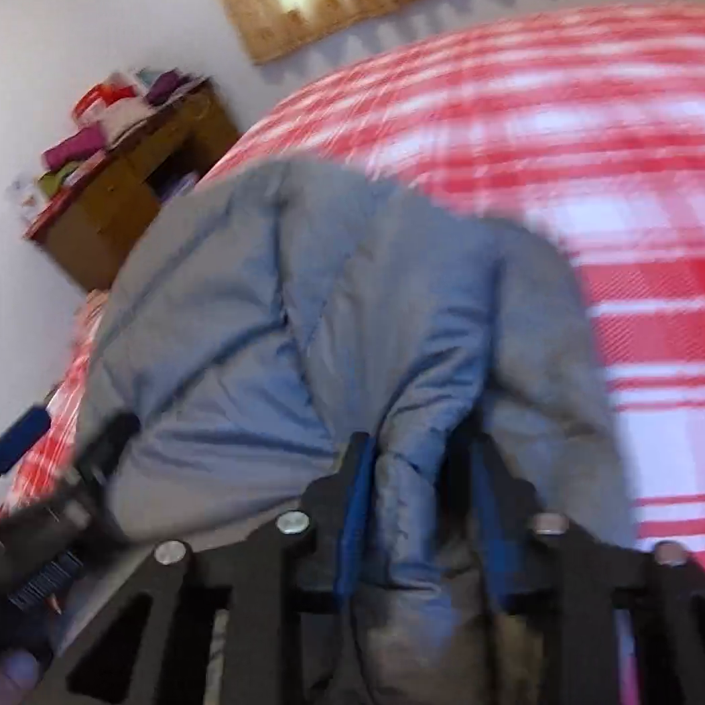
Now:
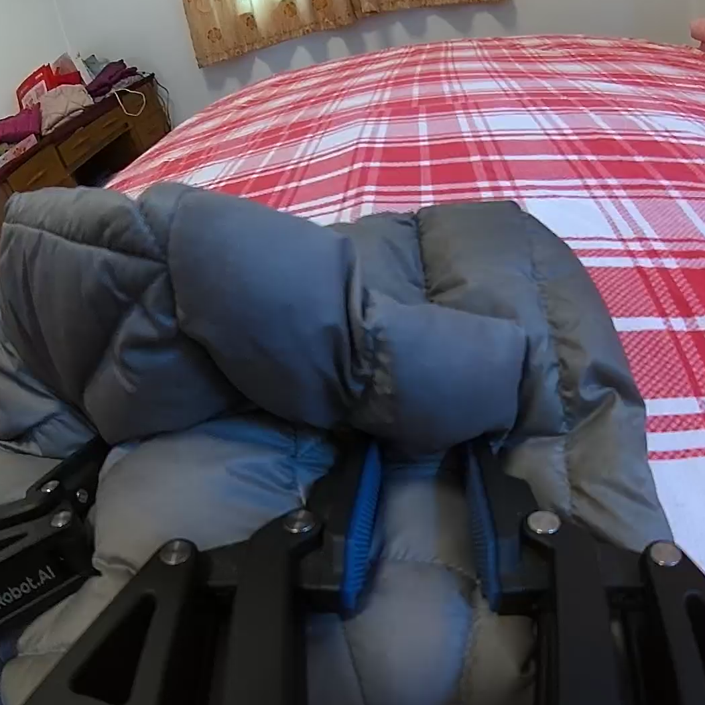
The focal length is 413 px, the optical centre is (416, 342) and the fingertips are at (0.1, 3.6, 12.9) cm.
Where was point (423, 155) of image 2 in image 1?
[476, 155]
